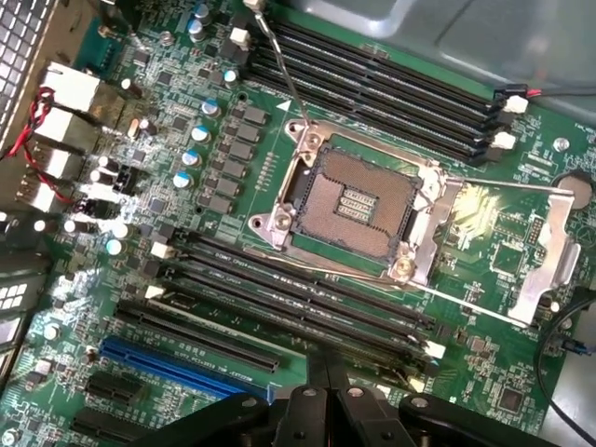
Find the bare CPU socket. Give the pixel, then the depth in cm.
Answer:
(358, 199), 20.3 cm

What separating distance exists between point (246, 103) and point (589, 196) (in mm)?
198

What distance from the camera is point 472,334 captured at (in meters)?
0.20

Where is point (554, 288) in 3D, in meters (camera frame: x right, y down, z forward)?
(0.103, 0.024, 0.146)

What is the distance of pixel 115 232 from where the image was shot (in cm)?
19.0

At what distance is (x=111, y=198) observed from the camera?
19.8 centimetres

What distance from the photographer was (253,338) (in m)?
0.17

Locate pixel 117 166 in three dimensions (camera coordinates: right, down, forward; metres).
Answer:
(-0.096, -0.033, 0.196)

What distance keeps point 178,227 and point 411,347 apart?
0.14 metres

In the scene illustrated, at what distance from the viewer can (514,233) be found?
20.7cm

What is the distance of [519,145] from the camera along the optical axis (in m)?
0.21

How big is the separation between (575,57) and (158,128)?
0.21m

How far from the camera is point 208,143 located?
7.87 inches

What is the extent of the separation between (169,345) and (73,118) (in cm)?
12.4

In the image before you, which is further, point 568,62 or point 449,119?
point 449,119

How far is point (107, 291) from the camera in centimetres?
19.7

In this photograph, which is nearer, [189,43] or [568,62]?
[568,62]
